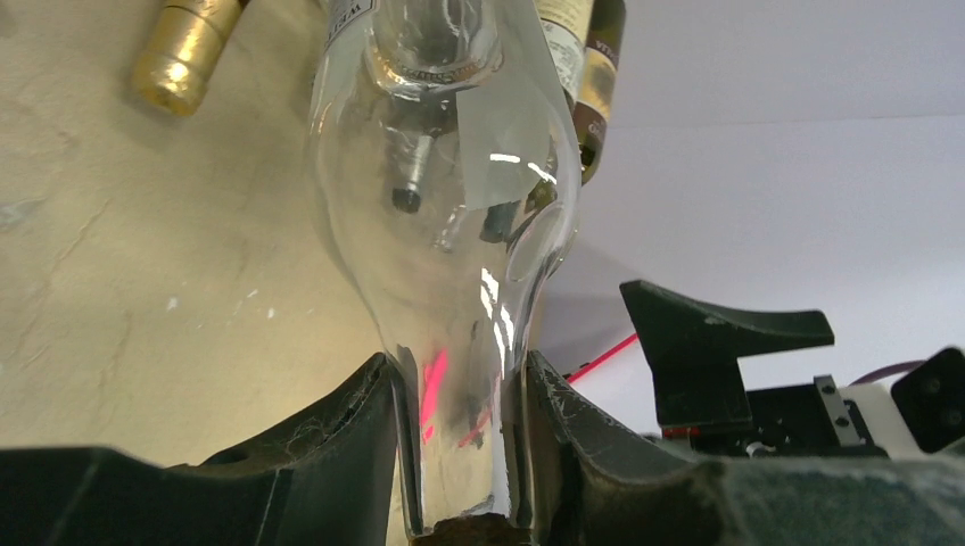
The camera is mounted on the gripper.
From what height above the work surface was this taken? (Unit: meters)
0.275
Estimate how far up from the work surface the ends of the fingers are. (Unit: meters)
0.211
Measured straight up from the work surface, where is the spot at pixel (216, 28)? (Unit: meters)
0.048
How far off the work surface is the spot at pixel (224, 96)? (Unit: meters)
0.000
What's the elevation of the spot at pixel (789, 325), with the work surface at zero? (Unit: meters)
0.322
